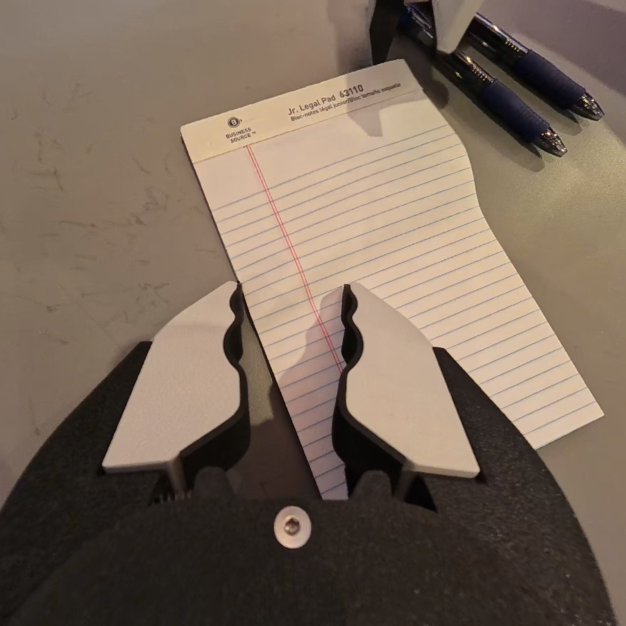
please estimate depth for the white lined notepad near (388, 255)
158 mm
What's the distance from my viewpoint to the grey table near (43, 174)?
145 mm
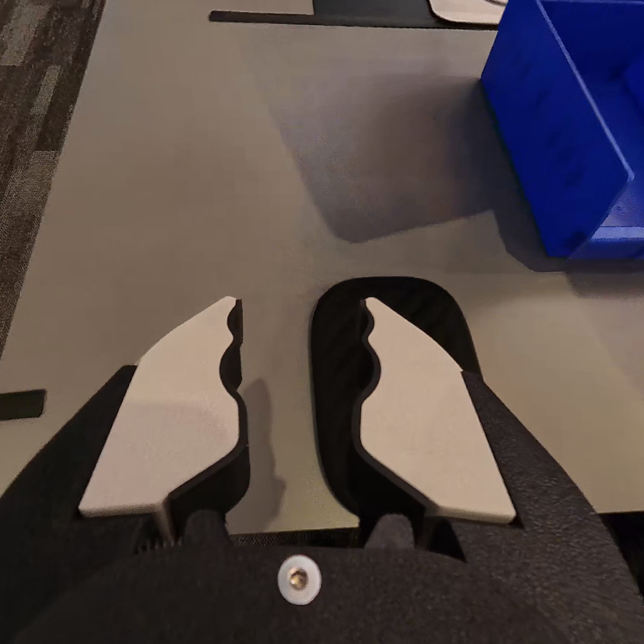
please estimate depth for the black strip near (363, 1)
512 mm
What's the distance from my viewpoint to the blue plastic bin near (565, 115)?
319 mm
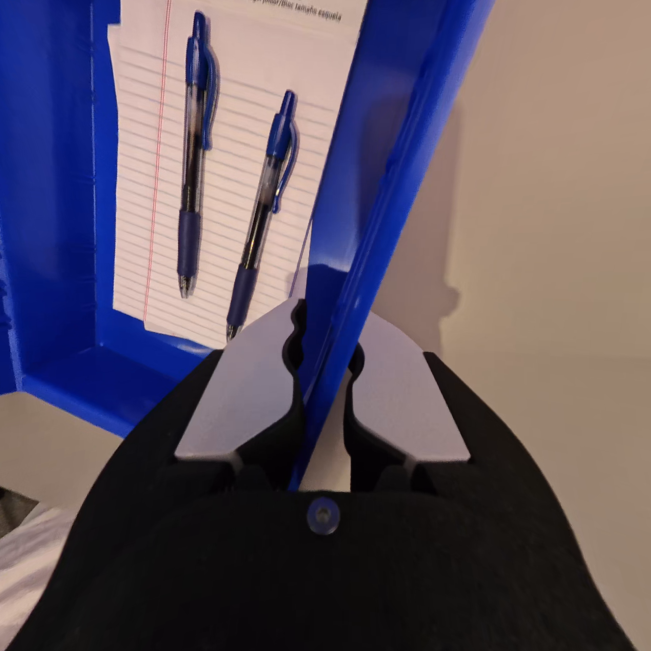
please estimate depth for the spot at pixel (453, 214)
137 mm
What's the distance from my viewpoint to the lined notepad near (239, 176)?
163 mm
